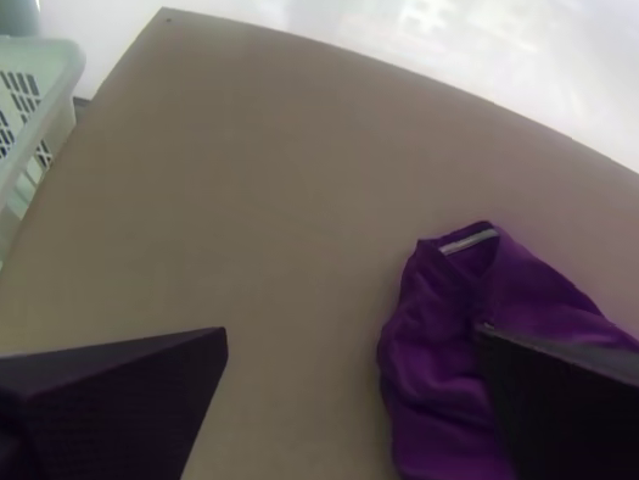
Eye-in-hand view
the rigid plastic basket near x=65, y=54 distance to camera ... 35.6 cm.
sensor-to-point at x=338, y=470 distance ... 27.9 cm.
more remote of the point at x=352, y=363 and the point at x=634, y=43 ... The point at x=634, y=43.
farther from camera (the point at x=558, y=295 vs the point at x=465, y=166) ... The point at x=465, y=166.
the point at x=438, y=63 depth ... 64.2 cm.
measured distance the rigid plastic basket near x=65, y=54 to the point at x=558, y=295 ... 57.1 cm.
